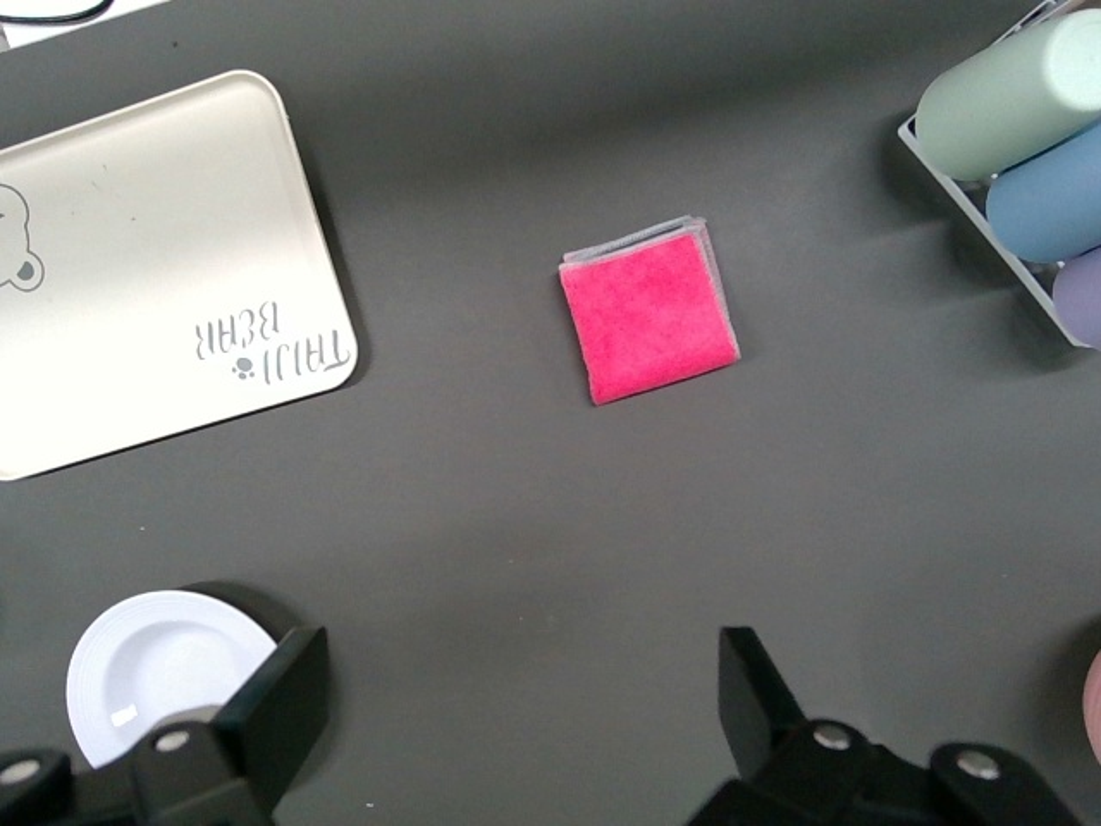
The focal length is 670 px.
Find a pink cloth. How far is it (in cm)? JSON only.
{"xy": [644, 293], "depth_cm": 52.2}
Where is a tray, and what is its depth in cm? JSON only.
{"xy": [174, 302], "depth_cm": 57.3}
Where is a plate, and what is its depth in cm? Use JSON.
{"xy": [166, 654], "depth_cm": 61.3}
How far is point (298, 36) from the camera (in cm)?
53.6
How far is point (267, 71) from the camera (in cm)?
54.2
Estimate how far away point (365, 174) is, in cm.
54.5
